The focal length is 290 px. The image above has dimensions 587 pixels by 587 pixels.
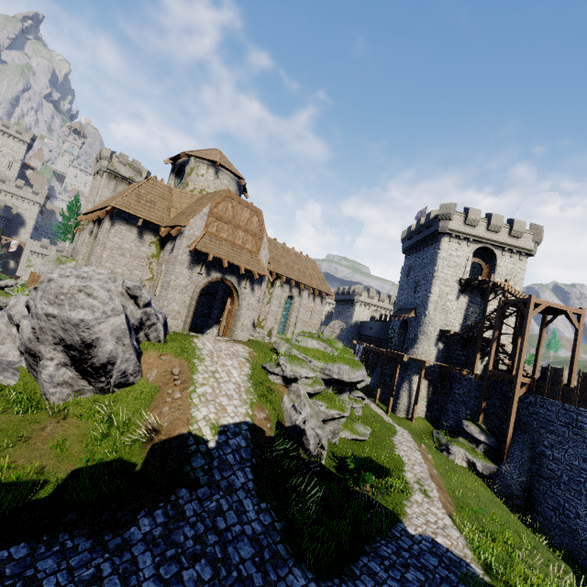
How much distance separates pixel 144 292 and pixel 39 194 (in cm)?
8426

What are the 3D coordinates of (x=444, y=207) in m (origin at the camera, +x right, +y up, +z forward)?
(16.39, 9.31, 31.88)

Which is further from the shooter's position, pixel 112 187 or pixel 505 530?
pixel 112 187

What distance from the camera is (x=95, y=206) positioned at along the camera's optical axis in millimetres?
20594

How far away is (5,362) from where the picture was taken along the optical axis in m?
13.7

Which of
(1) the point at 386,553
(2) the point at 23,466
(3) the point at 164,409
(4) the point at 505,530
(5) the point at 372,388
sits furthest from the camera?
(5) the point at 372,388

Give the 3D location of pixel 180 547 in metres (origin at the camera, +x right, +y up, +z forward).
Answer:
(-2.61, -5.84, 6.75)

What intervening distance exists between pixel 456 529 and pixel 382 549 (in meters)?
4.54

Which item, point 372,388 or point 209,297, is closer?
point 209,297

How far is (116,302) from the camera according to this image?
37.1ft

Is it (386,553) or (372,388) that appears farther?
(372,388)

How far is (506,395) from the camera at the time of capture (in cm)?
2294

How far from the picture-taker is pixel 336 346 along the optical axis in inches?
1008

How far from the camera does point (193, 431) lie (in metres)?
10.2

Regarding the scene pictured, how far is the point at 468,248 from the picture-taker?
32.1m

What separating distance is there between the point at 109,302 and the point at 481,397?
2689cm

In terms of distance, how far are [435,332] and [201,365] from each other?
25387 millimetres

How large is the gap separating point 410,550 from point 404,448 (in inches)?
401

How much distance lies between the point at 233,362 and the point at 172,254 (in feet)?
23.9

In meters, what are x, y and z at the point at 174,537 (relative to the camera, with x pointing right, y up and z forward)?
(-2.80, -5.76, 6.92)

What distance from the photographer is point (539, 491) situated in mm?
18641

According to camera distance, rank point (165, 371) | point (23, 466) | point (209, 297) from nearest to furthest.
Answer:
point (23, 466)
point (165, 371)
point (209, 297)

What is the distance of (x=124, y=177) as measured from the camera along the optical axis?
53.1 metres
